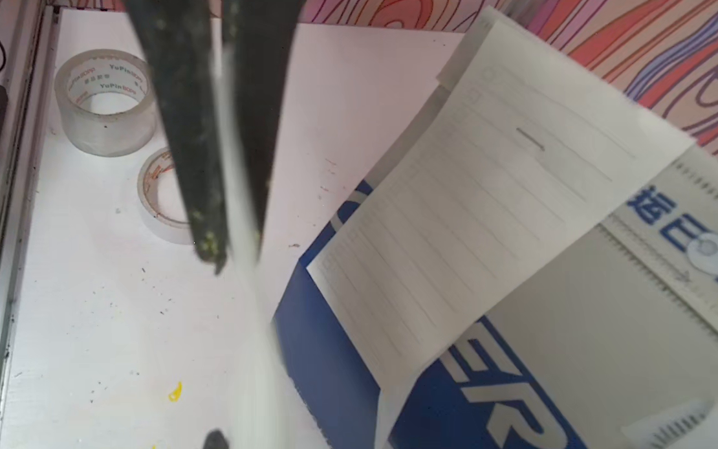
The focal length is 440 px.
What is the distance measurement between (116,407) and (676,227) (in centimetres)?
31.8

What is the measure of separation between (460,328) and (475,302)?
0.041ft

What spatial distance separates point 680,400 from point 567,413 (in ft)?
0.12

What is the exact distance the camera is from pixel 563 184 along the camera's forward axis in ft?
0.64

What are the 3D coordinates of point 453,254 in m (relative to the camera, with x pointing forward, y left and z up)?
(0.211, -0.038, -0.012)

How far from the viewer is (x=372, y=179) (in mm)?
234

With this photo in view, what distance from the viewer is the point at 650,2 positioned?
65.9 cm

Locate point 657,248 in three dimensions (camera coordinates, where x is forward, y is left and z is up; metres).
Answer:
(0.188, -0.099, -0.007)

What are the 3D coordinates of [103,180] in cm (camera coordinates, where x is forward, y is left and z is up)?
(36.3, 24.0, 3.9)

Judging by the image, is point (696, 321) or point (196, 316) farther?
point (196, 316)

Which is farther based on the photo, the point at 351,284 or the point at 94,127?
the point at 94,127

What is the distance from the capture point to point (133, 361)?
30.3 centimetres

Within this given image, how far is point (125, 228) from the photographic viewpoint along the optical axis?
350 millimetres

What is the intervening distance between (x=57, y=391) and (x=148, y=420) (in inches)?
2.70

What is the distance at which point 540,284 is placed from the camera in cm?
20.9

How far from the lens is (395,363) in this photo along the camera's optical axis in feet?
0.73

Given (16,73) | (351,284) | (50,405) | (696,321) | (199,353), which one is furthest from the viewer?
(16,73)

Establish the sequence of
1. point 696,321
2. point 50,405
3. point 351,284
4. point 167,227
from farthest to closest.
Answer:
point 167,227 > point 50,405 > point 351,284 > point 696,321

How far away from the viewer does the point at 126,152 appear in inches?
15.09

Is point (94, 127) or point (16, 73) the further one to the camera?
point (16, 73)

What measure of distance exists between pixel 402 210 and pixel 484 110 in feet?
0.18

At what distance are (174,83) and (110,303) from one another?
31.3 centimetres

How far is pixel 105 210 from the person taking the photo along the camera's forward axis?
35.0 centimetres
